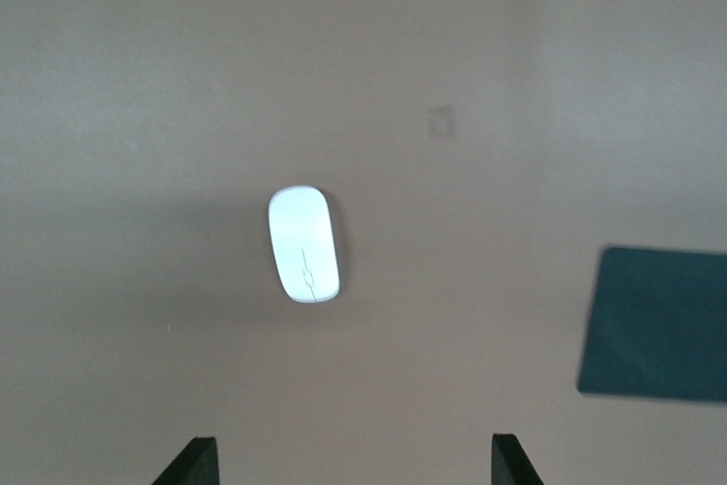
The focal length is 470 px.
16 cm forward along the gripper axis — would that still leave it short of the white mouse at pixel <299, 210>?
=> yes
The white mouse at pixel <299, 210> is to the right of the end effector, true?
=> no
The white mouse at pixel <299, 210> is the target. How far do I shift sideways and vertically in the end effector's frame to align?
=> left: 7.3 cm and up: 9.3 cm
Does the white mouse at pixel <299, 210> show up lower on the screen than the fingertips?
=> no
